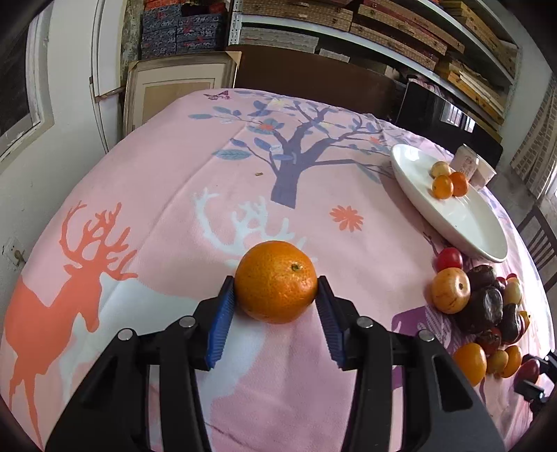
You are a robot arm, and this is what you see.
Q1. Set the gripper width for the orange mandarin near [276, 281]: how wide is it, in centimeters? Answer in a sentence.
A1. The width across the orange mandarin near [276, 281] works out to 4.3 cm.

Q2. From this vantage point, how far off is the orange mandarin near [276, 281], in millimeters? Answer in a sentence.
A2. In this image, the depth of the orange mandarin near [276, 281] is roughly 99 mm.

